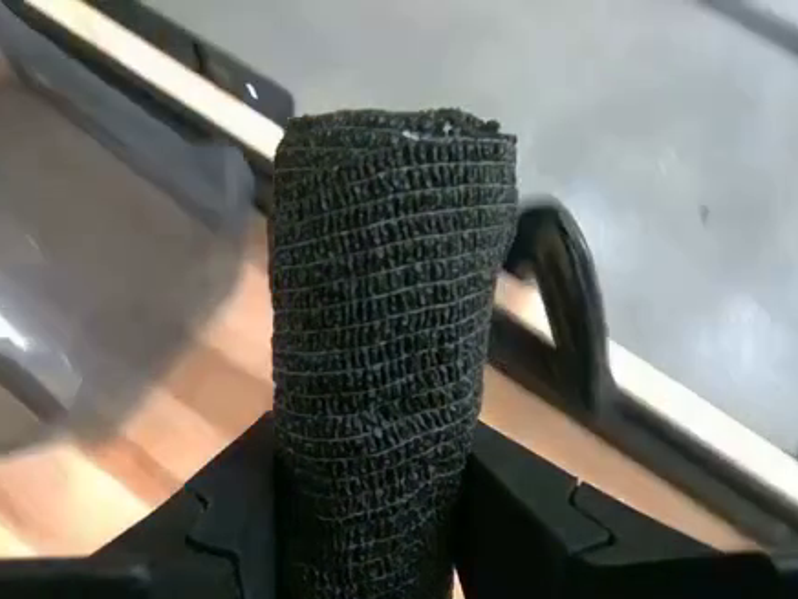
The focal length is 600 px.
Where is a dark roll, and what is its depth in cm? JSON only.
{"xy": [394, 180], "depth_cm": 7.3}
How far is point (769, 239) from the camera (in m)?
1.224
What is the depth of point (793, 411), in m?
1.147
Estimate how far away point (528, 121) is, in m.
1.291
